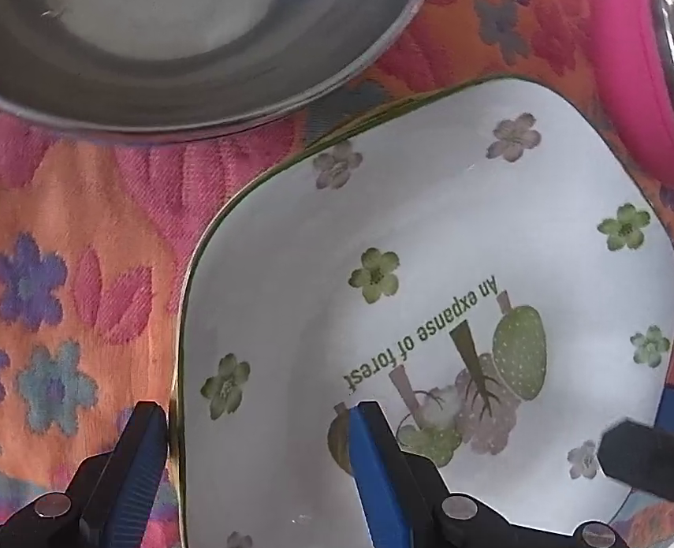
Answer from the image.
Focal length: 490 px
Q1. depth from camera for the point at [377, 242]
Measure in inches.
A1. 5.0in.

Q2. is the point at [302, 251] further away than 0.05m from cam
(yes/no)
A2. Yes.

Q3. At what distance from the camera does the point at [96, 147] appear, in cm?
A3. 12.2cm.

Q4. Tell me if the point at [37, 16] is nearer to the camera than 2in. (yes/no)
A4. No.

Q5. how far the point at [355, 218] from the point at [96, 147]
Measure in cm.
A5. 7.5cm.

